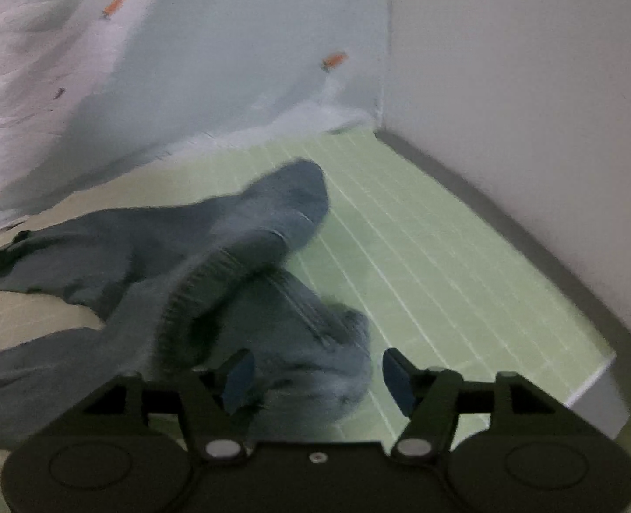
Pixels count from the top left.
Looking at this photo, what's the depth of point <290, 19> in millimetres? Answer in JSON.
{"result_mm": 549}

Could you estimate how much farther point <232, 136> is from the camera than point <576, 385> in millimetres? Answer in JSON.
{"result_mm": 443}

distance camera point <516, 83>
(in millimetres) Answer in JSON.
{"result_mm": 337}

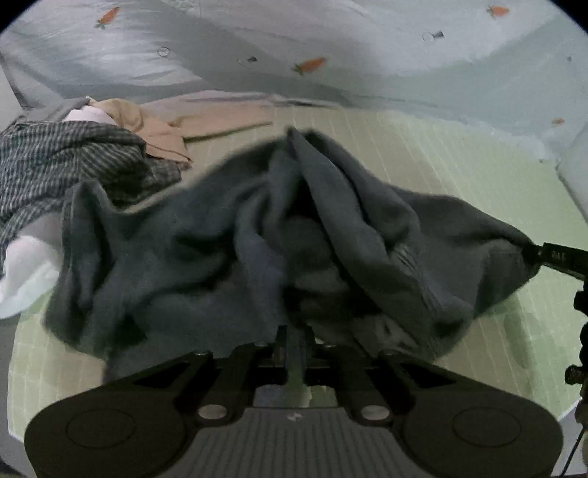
Looking at this photo, what's the depth of point <467, 345> in millimetres? Answer in JSON.
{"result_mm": 288}

Could you estimate how much farther point <198, 135> is from the camera than point <394, 229> in millimetres? Answer in JSON.
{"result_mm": 246}

distance camera point <512, 368>
(in millimetres) Answer in JSON.
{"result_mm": 272}

